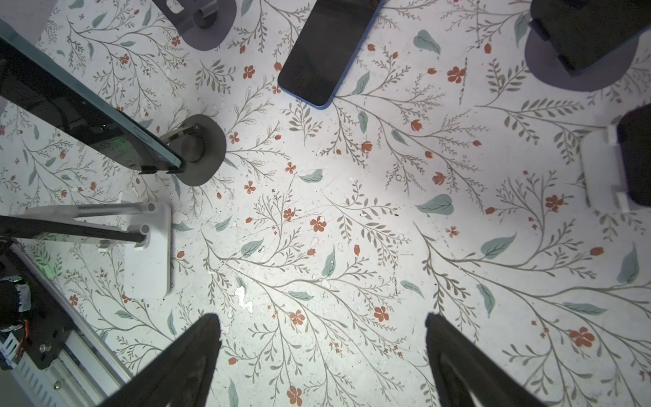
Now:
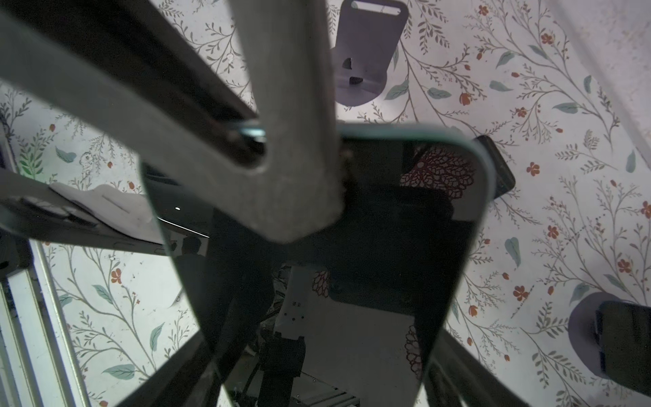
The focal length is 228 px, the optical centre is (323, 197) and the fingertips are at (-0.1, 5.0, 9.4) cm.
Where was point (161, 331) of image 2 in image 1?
[173, 316]
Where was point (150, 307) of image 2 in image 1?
[157, 304]
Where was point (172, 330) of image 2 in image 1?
[180, 311]
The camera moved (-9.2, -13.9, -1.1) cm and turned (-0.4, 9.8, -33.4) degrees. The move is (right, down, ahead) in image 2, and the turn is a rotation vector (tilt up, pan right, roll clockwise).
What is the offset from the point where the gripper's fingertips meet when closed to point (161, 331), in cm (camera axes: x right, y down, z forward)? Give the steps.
Same point in image 1: (173, 316)
Lens distortion: small
Without the rotation = (173, 316) rotated by (0.4, -9.8, 33.4) degrees = (61, 203)
Disparity in y = 203 - 331 = -128 px
Pixels from centre = 203 - 197 = 6 px
Depth = (focal length * move down - pixels from centre * move ahead) / disparity = (228 * (-13.9) - 6 * (-1.1)) / (-128) = (-3169.2 - (-6.6)) / (-128) = -3162.6 / (-128) = 24.7 cm
Right of the camera ≈ -17.6 cm
Down from the camera ≈ 13.7 cm
From the fingertips = (right, down, depth) - fingertips = (-17.6, 13.7, 24.7) - (-0.1, 5.0, 9.4) = (-17.5, 8.7, 15.3) cm
Between the fingers? no
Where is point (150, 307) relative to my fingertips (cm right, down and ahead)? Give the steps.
Same point in image 1: (157, 304)
Lens distortion: small
Without the rotation = (157, 304) rotated by (0.4, -9.8, 33.4) degrees = (50, 181)
Disparity in y = 181 - 307 = -126 px
Pixels from centre = 181 - 197 = -16 px
Depth = (focal length * move down - pixels from centre * move ahead) / disparity = (228 * (-13.9) - (-16) * (-1.1)) / (-126) = (-3169.2 - 17.6) / (-126) = -3186.8 / (-126) = 25.3 cm
Right of the camera ≈ -19.3 cm
Down from the camera ≈ 11.5 cm
From the fingertips = (right, down, depth) - fingertips = (-19.3, 11.5, 25.3) - (-0.1, 5.0, 9.4) = (-19.2, 6.5, 15.9) cm
Between the fingers? no
